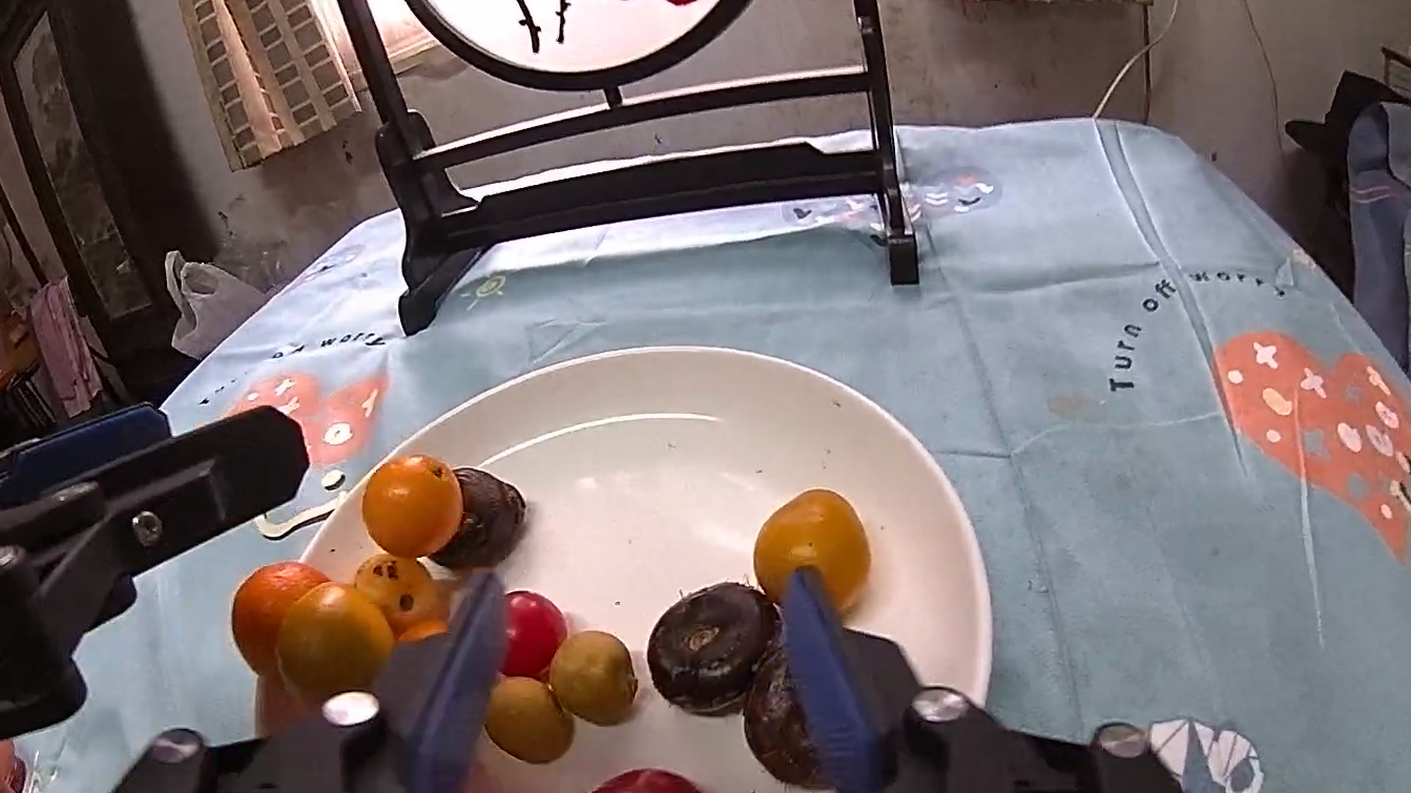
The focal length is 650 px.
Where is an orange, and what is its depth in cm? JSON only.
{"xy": [269, 588], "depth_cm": 18.9}
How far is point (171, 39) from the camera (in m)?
0.998
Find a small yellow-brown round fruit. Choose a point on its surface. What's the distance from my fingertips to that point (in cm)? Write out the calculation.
Where the fingertips would meet: at (655, 597), depth ~ 12.9 cm
Small yellow-brown round fruit: at (596, 684), depth ~ 18.6 cm
Ahead = object depth - fingertip depth = 18.6 - 12.9 = 5.7 cm
Right of the fingertips ~ -1.8 cm
Down from the fingertips ~ 4.5 cm
Distance = sqrt(ahead**2 + right**2 + down**2) = sqrt(5.7**2 + (-1.8)**2 + 4.5**2) = 7.5 cm
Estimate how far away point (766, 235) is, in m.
0.431
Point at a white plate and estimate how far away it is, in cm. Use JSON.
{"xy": [648, 465], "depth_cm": 27.5}
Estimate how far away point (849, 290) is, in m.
0.361
